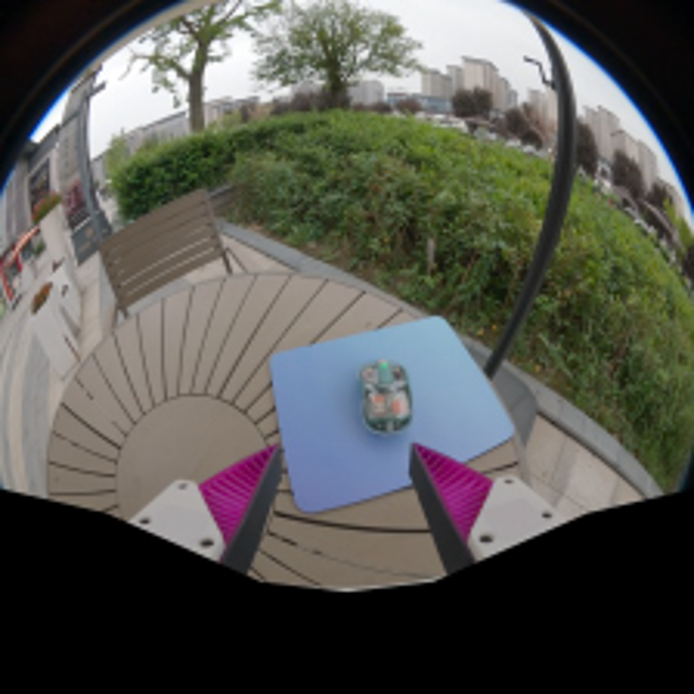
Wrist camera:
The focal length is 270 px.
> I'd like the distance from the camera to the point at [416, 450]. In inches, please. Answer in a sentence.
From the viewpoint of this photo, the point at [416, 450] is 5.5 inches away.
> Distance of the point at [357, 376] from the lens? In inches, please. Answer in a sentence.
Along the camera's viewing axis, the point at [357, 376] is 13.2 inches out.
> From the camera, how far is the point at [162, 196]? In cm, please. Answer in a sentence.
The z-distance from the camera to the point at [162, 196] is 218.7 centimetres.
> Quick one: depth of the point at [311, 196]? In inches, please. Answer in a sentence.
Measured from the camera, the point at [311, 196] is 77.9 inches away.
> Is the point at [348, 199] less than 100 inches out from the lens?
Yes.
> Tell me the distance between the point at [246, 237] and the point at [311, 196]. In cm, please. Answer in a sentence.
Taking depth into account, the point at [246, 237] and the point at [311, 196] are 71.2 centimetres apart.
